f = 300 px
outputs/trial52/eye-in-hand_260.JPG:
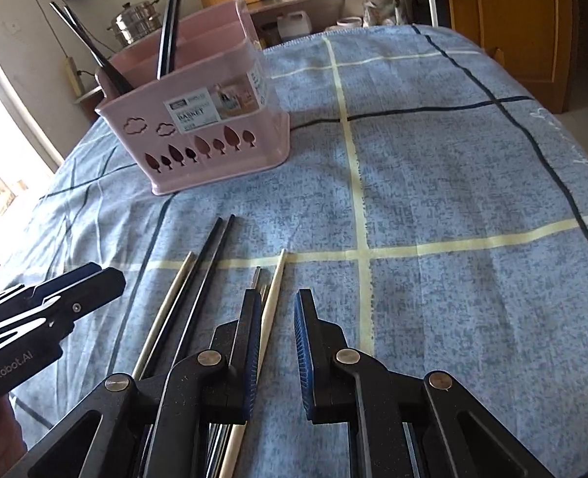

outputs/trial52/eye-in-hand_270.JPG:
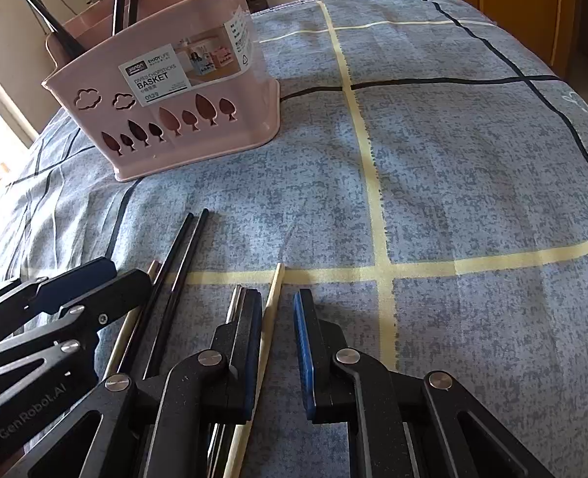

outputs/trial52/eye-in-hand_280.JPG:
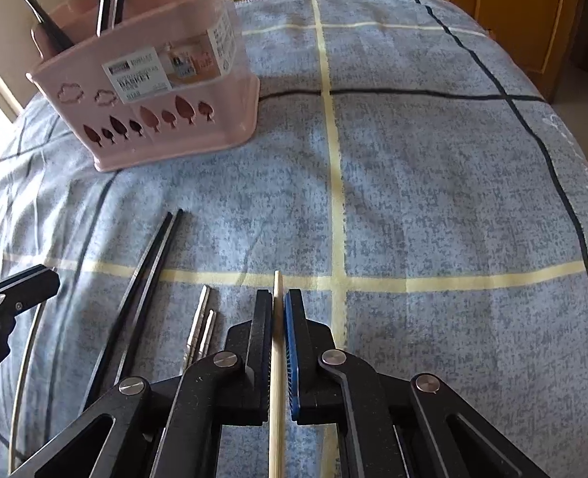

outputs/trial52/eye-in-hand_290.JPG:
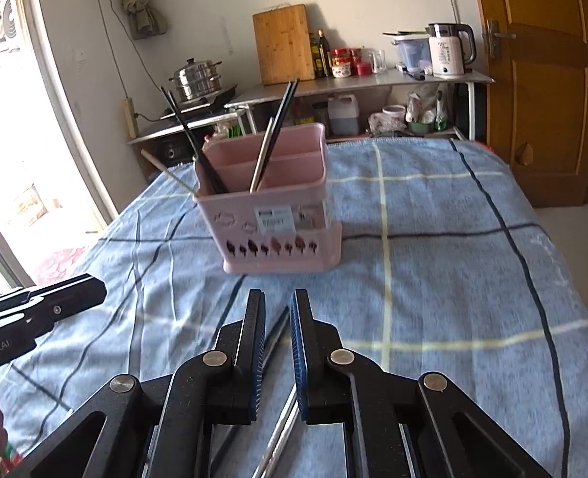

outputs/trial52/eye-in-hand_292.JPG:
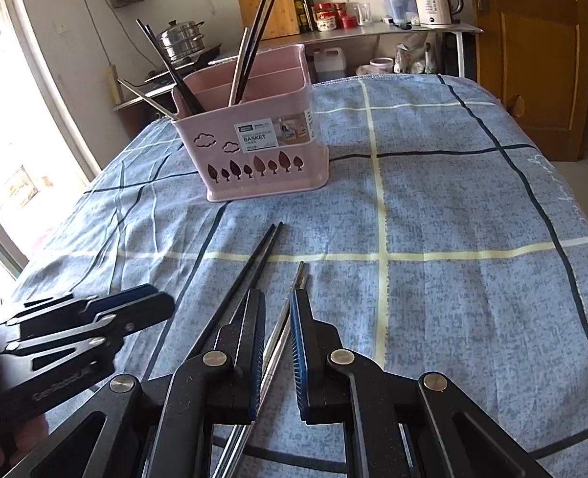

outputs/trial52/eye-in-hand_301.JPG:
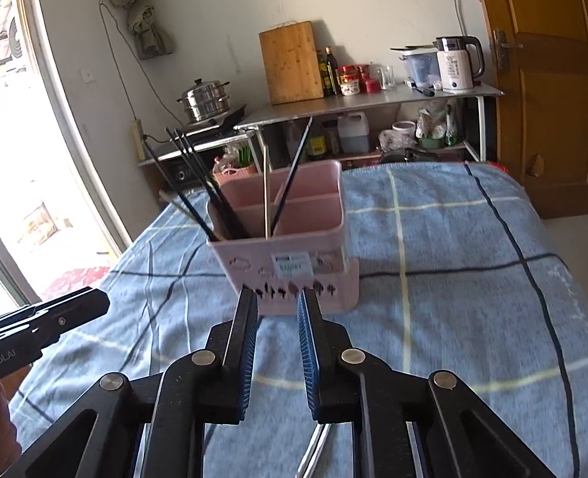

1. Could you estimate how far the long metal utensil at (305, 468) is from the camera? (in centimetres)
19.4 cm.
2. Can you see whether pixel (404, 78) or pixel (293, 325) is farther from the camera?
Pixel (404, 78).
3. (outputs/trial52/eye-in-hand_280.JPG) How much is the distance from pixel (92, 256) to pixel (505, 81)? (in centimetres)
37.6 cm.
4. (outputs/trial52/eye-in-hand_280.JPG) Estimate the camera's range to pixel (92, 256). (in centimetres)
17.0 cm.
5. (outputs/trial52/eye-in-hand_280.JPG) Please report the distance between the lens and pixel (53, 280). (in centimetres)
14.7 cm.
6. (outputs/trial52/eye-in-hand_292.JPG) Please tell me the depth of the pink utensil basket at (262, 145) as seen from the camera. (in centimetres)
29.4 cm.
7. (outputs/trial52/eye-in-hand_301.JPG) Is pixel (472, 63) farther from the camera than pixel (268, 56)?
Nope.
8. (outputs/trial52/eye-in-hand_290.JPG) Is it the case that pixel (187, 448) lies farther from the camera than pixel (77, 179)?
Nope.
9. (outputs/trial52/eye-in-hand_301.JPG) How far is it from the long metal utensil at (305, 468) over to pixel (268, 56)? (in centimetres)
173.4 cm.
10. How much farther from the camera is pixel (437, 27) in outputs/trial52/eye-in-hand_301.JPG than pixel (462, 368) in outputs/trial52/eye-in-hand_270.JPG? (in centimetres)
105.9 cm.
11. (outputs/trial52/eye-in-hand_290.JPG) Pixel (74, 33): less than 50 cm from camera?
Nope.
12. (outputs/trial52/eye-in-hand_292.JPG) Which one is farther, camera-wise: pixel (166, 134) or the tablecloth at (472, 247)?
Pixel (166, 134).
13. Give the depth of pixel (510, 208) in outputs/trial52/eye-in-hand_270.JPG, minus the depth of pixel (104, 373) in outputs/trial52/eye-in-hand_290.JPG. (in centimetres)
-14.2 cm.
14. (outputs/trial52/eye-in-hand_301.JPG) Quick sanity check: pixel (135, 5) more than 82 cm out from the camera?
Yep.
